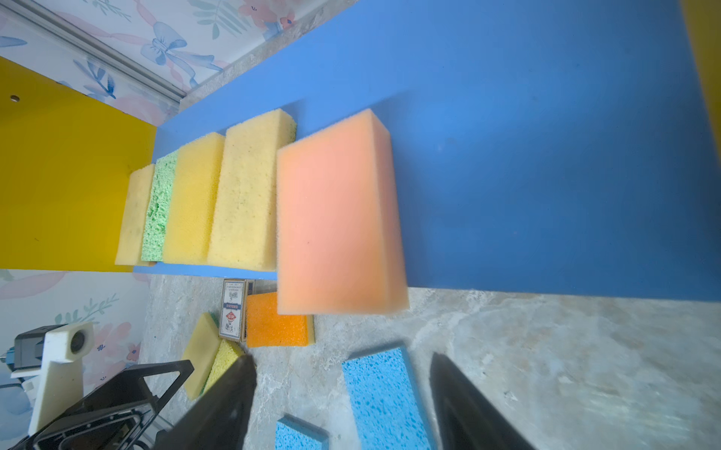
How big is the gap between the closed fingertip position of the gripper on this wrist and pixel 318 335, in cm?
25.5

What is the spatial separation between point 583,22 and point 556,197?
0.077 metres

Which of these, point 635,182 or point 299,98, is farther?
point 299,98

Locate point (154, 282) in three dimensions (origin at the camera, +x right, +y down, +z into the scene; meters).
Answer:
(-0.446, 0.128, 0.605)

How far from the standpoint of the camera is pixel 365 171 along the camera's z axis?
13.0cm

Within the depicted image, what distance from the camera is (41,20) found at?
50.7cm

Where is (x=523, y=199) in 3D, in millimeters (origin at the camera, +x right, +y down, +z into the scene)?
(84, -11, 116)

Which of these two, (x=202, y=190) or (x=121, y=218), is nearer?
(x=202, y=190)

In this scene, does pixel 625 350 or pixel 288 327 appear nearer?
pixel 625 350

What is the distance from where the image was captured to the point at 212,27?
0.527 metres

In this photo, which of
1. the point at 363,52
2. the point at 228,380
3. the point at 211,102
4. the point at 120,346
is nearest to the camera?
the point at 228,380

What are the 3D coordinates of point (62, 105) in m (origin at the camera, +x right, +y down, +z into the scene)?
(-0.322, -0.130, 0.291)

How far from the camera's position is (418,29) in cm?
16.1

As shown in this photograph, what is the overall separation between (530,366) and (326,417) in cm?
22.8

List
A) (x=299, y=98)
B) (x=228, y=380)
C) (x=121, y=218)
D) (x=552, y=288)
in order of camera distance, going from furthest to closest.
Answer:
(x=121, y=218), (x=299, y=98), (x=552, y=288), (x=228, y=380)

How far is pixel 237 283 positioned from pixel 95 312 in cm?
42.7

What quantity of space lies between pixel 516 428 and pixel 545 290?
182 mm

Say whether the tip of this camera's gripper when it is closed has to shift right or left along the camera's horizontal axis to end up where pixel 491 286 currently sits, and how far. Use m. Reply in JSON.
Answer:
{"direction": "right", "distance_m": 0.071}

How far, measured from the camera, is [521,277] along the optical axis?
0.112 meters

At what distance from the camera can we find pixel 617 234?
9.8 cm

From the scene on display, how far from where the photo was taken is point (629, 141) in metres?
0.100

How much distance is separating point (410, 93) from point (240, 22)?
530 mm

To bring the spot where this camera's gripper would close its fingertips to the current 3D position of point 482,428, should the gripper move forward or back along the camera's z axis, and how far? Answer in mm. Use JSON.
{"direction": "back", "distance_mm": 35}

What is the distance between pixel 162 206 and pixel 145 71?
597 mm

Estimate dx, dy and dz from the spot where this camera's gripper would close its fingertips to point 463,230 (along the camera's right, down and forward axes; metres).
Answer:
(0.063, -0.048, 0.034)

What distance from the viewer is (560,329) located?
0.208m

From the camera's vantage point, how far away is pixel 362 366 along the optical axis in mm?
279
